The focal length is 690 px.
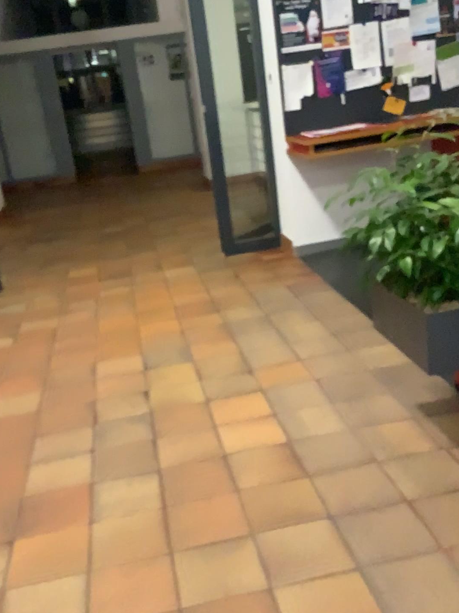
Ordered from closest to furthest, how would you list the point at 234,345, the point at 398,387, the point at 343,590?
the point at 343,590 → the point at 398,387 → the point at 234,345

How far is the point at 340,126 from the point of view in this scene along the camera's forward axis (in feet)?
15.8

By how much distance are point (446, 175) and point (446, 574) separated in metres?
1.40

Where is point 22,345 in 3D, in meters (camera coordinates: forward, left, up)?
(4.08, 1.23, -0.23)

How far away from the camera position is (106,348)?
3855 millimetres

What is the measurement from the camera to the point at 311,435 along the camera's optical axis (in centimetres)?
266

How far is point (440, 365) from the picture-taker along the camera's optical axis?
7.50 ft

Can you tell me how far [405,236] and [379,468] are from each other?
31.5 inches

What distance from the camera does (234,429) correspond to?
2793mm

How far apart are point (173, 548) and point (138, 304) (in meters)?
2.60

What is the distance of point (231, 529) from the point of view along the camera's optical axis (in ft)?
7.11

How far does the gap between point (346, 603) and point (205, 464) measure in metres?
0.87

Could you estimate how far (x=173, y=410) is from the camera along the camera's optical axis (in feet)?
9.95

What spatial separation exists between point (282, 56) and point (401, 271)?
307cm

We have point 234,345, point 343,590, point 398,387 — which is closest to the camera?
point 343,590

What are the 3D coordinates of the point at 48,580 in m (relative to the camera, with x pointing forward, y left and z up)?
(2.03, 0.54, -0.81)

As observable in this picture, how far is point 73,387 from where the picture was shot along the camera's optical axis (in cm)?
340

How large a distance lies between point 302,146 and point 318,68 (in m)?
0.60

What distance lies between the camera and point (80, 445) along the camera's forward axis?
2814mm

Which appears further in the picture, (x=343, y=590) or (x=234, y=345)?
(x=234, y=345)

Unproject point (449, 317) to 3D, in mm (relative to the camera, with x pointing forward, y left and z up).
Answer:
(2250, -716, -33)
